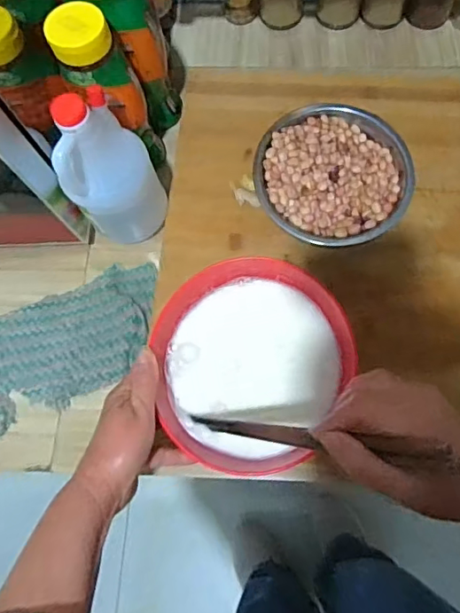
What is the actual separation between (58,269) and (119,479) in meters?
0.27

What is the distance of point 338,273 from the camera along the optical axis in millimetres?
549

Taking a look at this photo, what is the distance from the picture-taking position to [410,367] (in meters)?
0.52

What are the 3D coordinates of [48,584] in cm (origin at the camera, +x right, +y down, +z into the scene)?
(-10.5, 15.7, 36.0)

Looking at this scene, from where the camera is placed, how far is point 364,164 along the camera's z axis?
1.780 feet

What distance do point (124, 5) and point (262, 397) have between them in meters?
0.38

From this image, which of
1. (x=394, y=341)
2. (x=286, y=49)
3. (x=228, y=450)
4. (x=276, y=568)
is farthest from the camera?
(x=276, y=568)

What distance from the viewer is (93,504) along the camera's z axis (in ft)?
1.30

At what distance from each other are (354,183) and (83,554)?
39.1 cm

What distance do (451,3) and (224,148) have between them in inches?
13.83

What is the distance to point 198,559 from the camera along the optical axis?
114.2 cm

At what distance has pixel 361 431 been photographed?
331mm

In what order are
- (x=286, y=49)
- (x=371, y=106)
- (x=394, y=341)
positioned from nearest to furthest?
(x=394, y=341)
(x=371, y=106)
(x=286, y=49)

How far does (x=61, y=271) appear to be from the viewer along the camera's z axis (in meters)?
0.59

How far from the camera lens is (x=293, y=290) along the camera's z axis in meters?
0.49

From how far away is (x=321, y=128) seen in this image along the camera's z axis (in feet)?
1.80

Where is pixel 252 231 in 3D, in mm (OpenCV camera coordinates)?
(25, -83, 566)

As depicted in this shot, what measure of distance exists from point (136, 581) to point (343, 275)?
856 mm

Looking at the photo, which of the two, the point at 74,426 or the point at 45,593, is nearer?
the point at 45,593

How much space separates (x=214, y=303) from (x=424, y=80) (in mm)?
374

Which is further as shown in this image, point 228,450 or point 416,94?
point 416,94

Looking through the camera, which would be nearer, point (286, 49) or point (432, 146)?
point (432, 146)

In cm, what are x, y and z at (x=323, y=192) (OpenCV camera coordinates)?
(9.9, -12.0, 53.4)
